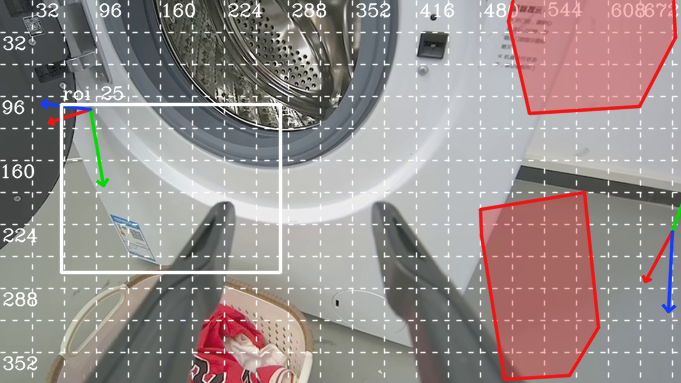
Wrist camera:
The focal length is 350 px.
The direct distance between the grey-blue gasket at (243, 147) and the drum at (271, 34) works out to 402 mm.
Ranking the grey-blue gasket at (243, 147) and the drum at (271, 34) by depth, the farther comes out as the drum.
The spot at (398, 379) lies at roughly 560 mm from the camera.
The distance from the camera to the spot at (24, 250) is 711 mm.
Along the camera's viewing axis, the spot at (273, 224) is 481 mm out.
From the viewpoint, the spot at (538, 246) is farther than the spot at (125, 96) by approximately 372 mm.
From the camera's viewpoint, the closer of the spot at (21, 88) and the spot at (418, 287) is the spot at (418, 287).
